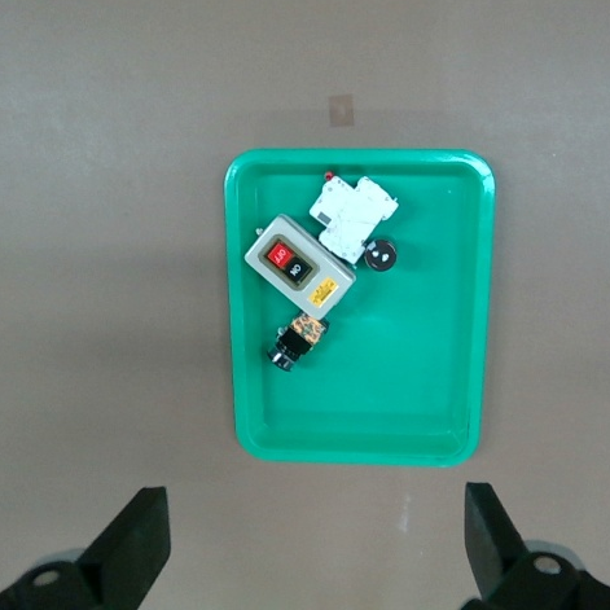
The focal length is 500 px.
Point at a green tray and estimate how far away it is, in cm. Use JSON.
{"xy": [389, 390], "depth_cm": 55.9}
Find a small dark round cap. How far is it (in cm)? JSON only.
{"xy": [380, 254], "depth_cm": 47.7}
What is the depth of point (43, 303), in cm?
56.2
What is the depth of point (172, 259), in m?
0.541
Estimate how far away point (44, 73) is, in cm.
50.6
